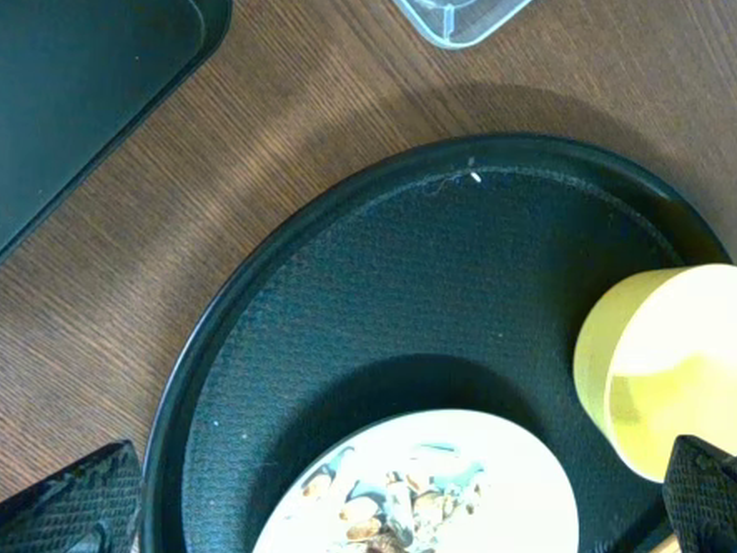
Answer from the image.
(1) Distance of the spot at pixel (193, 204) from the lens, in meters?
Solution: 0.245 m or so.
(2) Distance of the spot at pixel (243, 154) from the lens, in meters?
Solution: 0.246 m or so.
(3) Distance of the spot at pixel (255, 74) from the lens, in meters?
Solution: 0.242 m or so.
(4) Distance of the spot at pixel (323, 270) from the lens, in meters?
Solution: 0.262 m or so.
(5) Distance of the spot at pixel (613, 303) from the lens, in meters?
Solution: 0.284 m or so.
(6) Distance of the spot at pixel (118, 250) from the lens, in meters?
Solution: 0.240 m or so.
